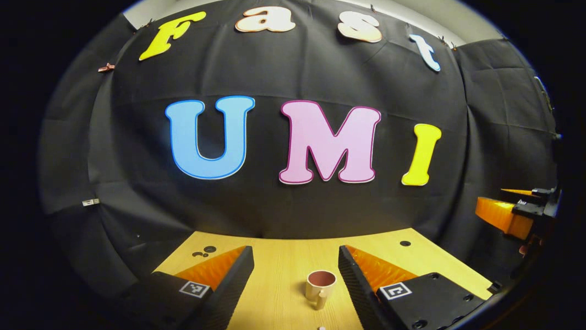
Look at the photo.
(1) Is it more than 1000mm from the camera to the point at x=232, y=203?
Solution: no
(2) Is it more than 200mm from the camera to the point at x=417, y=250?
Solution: yes
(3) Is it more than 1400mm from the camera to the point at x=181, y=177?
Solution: no
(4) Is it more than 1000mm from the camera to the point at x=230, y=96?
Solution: no
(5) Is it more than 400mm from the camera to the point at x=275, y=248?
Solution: yes
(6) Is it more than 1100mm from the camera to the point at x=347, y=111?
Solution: no
